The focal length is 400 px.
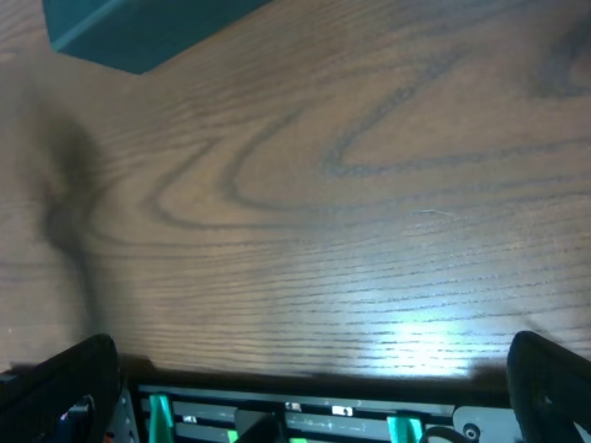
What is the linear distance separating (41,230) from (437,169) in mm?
465

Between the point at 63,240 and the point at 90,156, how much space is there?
11.1 centimetres

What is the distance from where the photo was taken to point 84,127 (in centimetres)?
42.3

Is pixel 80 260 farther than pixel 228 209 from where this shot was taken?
Yes

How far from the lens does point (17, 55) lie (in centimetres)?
47.7

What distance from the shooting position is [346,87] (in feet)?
0.88

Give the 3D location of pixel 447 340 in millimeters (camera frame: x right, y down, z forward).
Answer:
(96, 75, 249)

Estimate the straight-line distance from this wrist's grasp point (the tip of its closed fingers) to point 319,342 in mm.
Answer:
212

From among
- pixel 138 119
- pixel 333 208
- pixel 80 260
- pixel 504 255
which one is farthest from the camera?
pixel 80 260

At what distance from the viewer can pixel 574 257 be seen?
0.21 metres

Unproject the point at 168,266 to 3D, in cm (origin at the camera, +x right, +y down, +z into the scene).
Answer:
(-11.9, 4.2, 37.6)

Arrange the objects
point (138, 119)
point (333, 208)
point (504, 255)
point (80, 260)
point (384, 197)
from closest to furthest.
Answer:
1. point (504, 255)
2. point (384, 197)
3. point (333, 208)
4. point (138, 119)
5. point (80, 260)

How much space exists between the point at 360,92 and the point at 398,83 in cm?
2.6

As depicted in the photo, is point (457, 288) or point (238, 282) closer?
point (457, 288)

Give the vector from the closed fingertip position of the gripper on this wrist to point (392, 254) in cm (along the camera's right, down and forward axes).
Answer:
(6.1, -1.3, 16.8)

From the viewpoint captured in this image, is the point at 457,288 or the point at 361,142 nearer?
the point at 457,288

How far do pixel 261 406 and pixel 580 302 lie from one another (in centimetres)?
23.1

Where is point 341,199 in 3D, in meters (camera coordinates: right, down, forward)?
(0.032, -0.015, 0.278)

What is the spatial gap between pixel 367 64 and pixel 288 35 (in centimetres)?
6.7

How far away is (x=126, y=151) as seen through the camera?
39.2 centimetres

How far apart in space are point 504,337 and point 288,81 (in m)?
0.22

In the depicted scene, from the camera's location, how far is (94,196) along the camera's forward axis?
425 millimetres

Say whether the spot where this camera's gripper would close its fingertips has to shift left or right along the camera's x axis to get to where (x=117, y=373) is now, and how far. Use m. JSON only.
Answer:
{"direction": "left", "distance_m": 0.046}

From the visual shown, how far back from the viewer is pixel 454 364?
0.815 feet

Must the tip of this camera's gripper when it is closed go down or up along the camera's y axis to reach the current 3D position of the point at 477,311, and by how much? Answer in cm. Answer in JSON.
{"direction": "down", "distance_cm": 2.1}

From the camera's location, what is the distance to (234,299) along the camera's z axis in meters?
0.34

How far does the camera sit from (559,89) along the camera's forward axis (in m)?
0.21
